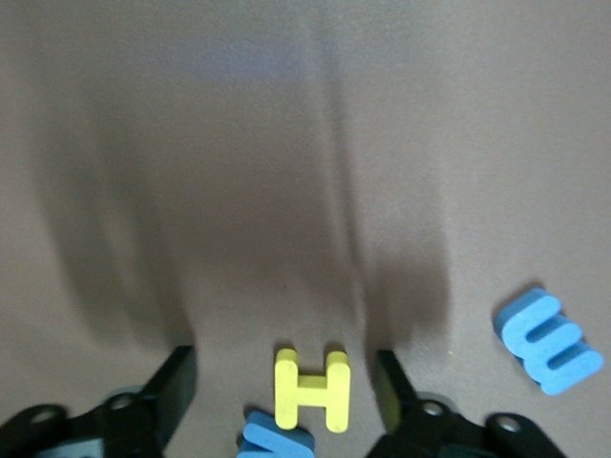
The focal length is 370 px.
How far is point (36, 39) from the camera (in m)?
0.130
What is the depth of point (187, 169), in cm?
13.6
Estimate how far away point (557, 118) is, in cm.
12.3
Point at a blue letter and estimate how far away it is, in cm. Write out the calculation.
Pixel: (277, 440)
Endpoints: (242, 434), (309, 434)
Apparent span = 309 - 242 = 67 px
Physical span ≈ 2.8 cm
Depth = focal length * physical span / apparent span = 370 * 2.8 / 67 = 15.5 cm
